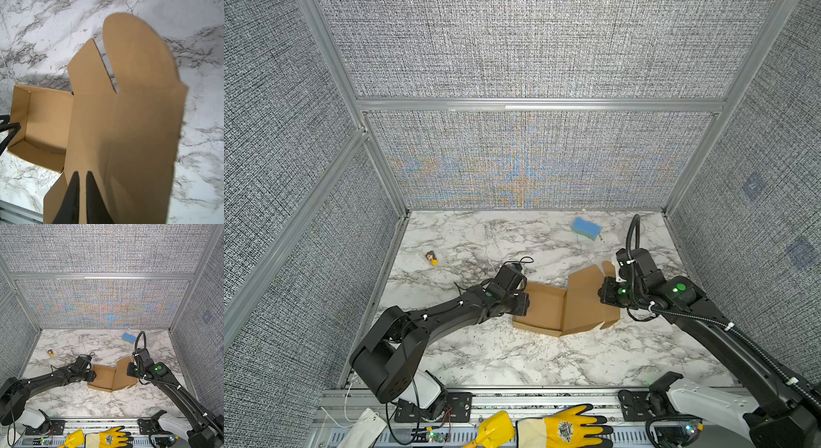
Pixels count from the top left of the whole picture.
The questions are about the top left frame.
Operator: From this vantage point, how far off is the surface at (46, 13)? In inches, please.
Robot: Around 11.4 in.
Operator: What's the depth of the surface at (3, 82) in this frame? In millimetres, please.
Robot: Approximately 318 mm.
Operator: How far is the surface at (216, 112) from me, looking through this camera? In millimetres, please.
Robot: 244 mm from the camera.
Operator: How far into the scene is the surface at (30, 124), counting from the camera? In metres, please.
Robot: Approximately 0.299 m.
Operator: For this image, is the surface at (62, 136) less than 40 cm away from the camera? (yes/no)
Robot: Yes
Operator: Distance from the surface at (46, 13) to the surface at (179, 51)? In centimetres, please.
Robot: Looks like 31.9 cm.
